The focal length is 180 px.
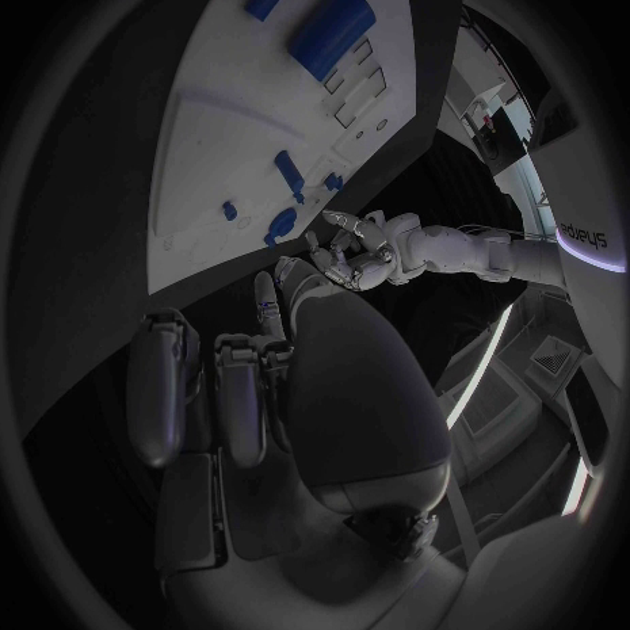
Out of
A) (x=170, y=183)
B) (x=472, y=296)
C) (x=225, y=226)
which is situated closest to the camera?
(x=170, y=183)

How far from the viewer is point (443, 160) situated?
0.94 meters

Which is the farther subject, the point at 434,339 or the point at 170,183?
the point at 434,339

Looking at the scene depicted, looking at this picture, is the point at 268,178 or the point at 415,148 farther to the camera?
the point at 415,148

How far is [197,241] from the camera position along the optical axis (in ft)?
0.68

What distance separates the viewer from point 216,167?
0.12 metres

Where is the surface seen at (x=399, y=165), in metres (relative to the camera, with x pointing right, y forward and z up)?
(0.294, 0.516, 0.416)

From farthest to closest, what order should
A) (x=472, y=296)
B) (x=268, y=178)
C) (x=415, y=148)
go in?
(x=472, y=296) → (x=415, y=148) → (x=268, y=178)

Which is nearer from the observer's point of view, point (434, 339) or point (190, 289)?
point (190, 289)

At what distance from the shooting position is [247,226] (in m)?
0.28

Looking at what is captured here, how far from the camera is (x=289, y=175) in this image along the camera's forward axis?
0.17 m

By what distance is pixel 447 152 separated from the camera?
36.61 inches

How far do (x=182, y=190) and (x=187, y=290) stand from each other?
0.738ft

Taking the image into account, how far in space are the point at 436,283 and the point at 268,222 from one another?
45.92 inches

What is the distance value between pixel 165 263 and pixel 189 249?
3.5 cm

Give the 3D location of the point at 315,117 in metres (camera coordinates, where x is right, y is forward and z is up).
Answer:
(0.001, 0.159, 0.179)

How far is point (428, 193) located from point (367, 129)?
1093 millimetres

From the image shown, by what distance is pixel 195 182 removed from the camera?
0.392 ft

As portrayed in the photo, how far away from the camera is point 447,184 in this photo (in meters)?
0.96

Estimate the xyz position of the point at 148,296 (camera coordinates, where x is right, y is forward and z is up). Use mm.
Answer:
(-250, 204, 23)

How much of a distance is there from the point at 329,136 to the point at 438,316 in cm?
121.9

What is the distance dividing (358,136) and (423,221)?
3.366 feet

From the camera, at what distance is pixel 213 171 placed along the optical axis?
0.412ft
